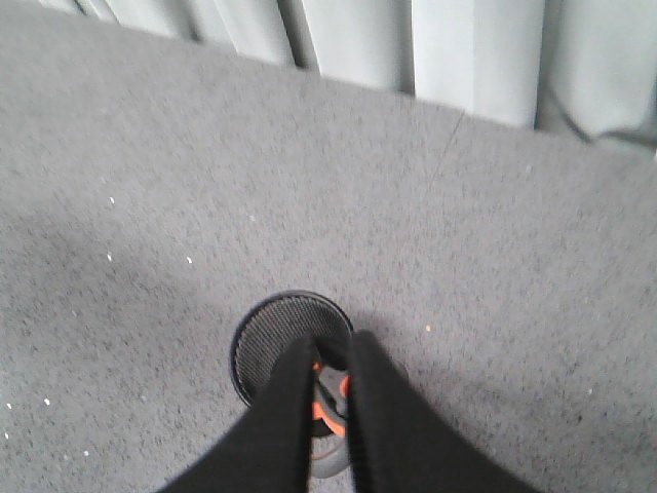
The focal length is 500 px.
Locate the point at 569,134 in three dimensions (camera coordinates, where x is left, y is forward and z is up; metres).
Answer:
(-0.242, 0.518, 0.104)

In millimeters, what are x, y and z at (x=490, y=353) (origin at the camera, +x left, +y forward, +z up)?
(-130, 416, -97)

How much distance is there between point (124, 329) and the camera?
1.559 feet

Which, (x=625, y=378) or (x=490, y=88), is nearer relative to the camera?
(x=625, y=378)

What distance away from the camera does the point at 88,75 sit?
66.3 centimetres

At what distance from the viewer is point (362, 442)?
71mm

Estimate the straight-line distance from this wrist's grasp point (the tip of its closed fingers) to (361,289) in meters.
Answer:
0.34

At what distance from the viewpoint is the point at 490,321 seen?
0.43 meters

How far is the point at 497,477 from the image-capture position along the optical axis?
2.42 inches

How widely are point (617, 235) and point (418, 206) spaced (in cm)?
17.7

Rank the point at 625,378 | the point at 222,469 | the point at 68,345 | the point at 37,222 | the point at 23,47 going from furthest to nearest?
the point at 23,47 → the point at 37,222 → the point at 68,345 → the point at 625,378 → the point at 222,469

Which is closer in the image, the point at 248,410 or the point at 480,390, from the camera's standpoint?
the point at 248,410

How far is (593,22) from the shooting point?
1.456 feet

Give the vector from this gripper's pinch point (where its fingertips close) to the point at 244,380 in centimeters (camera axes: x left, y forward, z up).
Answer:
(6.1, 23.0, -6.8)

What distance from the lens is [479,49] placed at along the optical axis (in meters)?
0.47

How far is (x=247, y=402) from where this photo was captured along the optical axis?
1.106 feet

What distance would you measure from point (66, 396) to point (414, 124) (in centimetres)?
42.9

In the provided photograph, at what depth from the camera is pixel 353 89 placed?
581 millimetres

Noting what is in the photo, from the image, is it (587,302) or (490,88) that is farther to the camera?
(490,88)

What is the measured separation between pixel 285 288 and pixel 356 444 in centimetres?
40.5

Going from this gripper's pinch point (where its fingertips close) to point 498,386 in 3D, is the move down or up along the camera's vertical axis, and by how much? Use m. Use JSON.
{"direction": "down", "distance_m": 0.088}

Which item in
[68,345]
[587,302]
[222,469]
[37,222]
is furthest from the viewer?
[37,222]

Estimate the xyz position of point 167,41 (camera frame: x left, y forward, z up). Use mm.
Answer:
(218, 670, 257)

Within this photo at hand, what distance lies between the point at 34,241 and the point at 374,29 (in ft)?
1.39

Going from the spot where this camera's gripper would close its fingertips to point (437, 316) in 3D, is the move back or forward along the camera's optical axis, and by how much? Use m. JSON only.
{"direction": "forward", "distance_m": 0.321}

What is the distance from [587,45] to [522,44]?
63 mm
